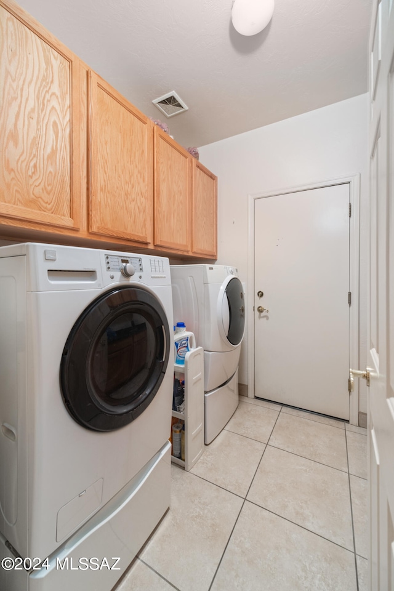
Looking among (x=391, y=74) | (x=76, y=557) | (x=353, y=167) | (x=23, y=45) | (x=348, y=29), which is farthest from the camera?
(x=353, y=167)

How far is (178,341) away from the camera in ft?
4.80

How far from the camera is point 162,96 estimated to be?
68.2 inches

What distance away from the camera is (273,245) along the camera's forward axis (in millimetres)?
2146

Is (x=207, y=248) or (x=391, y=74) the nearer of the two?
(x=391, y=74)

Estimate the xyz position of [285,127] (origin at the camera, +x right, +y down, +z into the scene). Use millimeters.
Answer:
(796, -1516, 2049)

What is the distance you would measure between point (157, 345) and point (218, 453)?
3.53 ft

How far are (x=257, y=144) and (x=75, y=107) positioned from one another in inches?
66.3

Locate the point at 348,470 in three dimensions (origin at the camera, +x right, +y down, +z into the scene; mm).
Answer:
(957, 1105, 1440)

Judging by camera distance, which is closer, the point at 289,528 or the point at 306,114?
the point at 289,528

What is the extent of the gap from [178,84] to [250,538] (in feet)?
9.01

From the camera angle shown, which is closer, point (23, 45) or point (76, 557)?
point (76, 557)

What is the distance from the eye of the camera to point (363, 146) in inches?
70.5

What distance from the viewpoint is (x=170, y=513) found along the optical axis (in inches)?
46.4

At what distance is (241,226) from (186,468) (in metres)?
2.04

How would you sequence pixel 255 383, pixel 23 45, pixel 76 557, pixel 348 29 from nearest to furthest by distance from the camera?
1. pixel 76 557
2. pixel 23 45
3. pixel 348 29
4. pixel 255 383

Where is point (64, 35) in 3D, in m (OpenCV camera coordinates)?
(-0.75, -1.48, 1.30)

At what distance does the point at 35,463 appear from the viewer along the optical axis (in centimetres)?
62

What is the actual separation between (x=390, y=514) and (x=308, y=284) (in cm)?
177

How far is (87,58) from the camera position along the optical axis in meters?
1.44

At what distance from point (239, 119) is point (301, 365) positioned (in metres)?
2.29

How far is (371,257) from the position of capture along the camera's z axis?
774mm

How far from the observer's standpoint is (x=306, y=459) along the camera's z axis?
1.53 metres
